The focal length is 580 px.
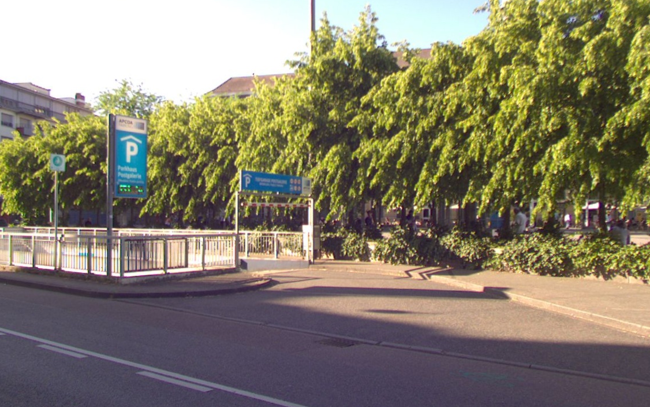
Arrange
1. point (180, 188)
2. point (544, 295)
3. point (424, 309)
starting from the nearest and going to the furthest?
point (424, 309)
point (544, 295)
point (180, 188)

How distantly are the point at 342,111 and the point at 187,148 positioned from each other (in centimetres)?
1115

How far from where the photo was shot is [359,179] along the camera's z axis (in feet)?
60.7

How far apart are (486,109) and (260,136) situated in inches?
347

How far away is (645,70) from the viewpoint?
1259 centimetres

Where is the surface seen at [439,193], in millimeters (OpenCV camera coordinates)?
(3222, -256, 16945)

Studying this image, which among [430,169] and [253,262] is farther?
[253,262]

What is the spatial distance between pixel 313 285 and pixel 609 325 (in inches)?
260

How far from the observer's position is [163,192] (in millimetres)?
28506

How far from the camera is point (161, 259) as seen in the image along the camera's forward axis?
1384 cm

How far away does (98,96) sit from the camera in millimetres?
51326

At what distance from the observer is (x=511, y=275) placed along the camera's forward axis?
15349 mm

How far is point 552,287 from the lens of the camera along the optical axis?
12799mm

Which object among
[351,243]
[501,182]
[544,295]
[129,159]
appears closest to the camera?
[544,295]

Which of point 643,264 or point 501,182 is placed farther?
point 501,182

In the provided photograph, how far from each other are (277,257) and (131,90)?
1643 inches

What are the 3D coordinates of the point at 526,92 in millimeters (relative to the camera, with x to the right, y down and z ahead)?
(4417, -2378, 13430)

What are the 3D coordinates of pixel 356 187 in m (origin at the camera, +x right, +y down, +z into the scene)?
(0.99, -0.53, 19.11)

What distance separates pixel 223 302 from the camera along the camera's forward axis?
1111 cm

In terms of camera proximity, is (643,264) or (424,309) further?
(643,264)

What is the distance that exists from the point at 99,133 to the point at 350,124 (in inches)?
734

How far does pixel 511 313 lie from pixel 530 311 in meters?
0.41

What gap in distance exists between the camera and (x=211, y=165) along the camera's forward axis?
26605mm
